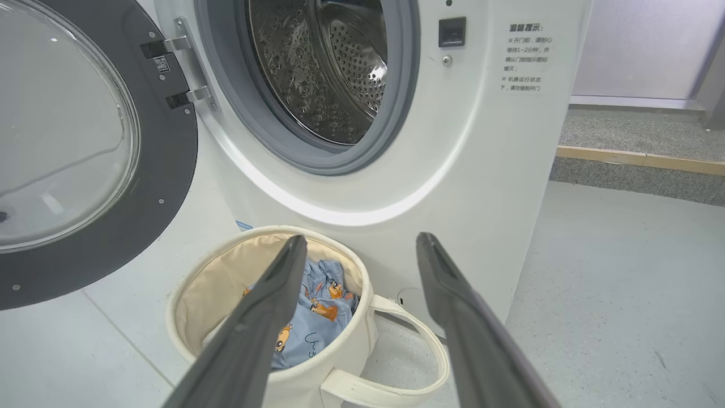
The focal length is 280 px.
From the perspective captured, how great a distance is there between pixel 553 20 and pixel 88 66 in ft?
1.63

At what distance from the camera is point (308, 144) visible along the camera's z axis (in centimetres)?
45.4

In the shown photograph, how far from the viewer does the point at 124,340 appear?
579mm

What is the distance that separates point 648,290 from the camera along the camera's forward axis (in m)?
0.53

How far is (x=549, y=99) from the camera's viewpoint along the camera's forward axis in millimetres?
205

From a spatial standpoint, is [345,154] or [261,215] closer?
[345,154]

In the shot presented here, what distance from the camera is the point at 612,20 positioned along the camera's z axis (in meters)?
0.73

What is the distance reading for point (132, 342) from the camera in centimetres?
57.1

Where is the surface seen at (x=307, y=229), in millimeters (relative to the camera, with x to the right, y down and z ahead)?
(-95, 51, 498)

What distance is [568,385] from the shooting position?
41.2 centimetres

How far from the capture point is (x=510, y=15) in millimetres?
190

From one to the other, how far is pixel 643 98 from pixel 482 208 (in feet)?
3.09

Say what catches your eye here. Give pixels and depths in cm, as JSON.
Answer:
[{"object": "washing machine door", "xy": [163, 186], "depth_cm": 45.2}]

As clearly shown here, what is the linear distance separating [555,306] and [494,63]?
1.693ft

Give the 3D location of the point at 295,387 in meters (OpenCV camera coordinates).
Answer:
(-0.065, 0.185, 0.273)

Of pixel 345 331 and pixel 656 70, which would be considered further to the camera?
pixel 656 70

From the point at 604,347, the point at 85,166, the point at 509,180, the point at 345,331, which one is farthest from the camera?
the point at 604,347

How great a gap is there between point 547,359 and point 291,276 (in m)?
0.54
